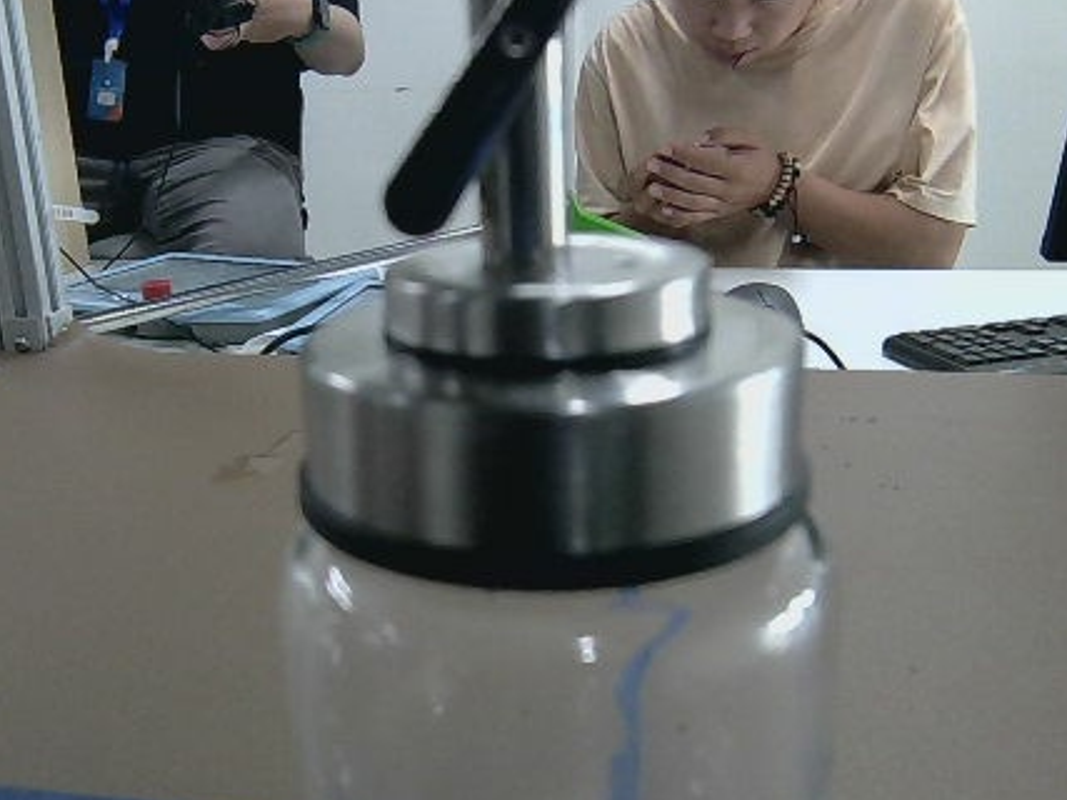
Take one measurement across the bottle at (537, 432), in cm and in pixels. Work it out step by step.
Physical size ≈ 4.6 cm
Opposite edges: (308, 432), (795, 432)
Size in the image = 795 - 308 = 487 px
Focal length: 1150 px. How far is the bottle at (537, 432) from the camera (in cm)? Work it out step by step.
Depth = focal length × physical size / size in the image = 1150 × 4.6 / 487 = 10.9 cm
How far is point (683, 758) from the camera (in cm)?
10.4
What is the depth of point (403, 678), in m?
0.104
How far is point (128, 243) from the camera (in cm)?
166.3
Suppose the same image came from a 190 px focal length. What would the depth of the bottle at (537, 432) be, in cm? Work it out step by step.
Depth = focal length × physical size / size in the image = 190 × 4.6 / 487 = 1.8 cm
